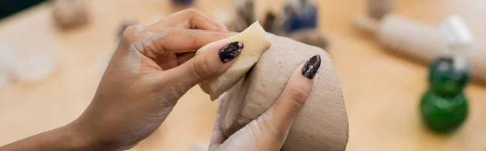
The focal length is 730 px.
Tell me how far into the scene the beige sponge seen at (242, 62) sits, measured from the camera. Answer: 61.3 cm
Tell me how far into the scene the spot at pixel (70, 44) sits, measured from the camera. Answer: 107.5 cm
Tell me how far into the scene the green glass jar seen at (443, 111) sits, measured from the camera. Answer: 81.6 cm
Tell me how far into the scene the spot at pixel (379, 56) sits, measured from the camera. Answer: 98.3 cm
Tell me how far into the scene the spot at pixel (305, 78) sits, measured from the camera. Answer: 60.2 cm
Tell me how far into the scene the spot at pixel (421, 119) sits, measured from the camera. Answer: 84.9 cm
